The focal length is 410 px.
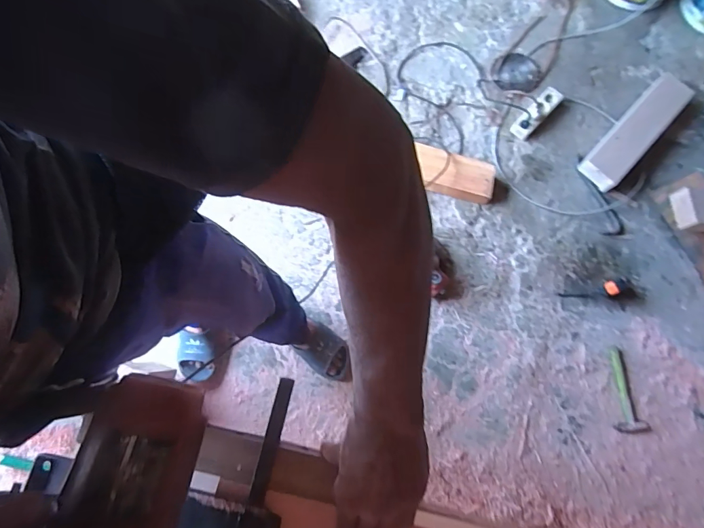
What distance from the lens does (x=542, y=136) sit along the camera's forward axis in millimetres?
1389

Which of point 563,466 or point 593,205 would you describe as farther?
point 593,205

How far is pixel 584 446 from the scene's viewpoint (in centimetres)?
117.1

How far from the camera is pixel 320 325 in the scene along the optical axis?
1217mm

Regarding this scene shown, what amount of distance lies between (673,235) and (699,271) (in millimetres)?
132

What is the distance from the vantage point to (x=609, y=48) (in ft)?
4.92

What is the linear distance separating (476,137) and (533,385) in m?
0.83

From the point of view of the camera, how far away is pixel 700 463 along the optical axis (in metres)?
1.17

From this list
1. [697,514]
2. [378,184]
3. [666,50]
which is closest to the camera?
[378,184]

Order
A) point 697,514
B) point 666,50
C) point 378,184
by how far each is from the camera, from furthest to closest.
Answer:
1. point 666,50
2. point 697,514
3. point 378,184

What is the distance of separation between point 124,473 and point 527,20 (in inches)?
72.33

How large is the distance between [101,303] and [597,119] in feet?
5.25

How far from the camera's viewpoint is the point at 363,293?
10.64 inches

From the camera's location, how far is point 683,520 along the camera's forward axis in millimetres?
1118

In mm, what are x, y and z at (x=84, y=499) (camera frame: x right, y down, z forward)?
(-204, 180, 312)

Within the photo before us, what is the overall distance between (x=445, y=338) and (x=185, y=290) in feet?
2.98

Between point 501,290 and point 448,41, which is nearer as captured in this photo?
point 501,290

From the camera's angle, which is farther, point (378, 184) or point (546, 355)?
point (546, 355)

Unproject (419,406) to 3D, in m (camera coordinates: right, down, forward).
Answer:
(0.057, 0.119, 0.341)

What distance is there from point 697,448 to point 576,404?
0.36m

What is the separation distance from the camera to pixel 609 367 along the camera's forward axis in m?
1.23

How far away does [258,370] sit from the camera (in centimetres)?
120.3

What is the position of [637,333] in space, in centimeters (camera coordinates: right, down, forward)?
(86.7, 21.2, 124.2)
